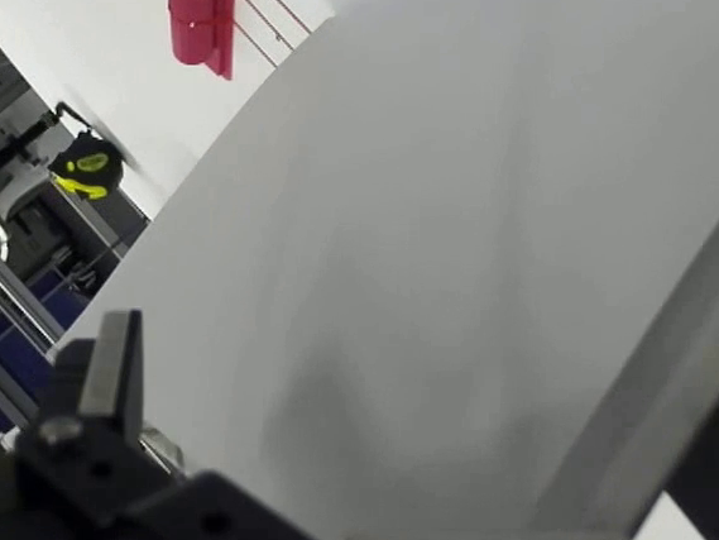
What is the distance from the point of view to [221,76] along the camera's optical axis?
24.18 inches

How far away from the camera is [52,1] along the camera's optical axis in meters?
0.764

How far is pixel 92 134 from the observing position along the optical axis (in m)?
0.986

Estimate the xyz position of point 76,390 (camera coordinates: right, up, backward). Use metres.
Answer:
(-0.042, -0.018, -0.125)

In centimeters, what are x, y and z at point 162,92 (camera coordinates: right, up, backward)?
(-17.0, 15.4, -72.9)

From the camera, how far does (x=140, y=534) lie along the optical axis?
0.295 ft

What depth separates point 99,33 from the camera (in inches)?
28.90

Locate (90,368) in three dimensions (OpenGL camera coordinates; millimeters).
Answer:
(-42, -16, -132)

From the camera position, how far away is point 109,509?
9.6cm

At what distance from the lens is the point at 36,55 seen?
3.122 ft

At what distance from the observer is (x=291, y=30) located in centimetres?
49.4

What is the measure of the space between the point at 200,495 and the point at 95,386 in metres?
0.040

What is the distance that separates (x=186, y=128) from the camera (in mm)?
752
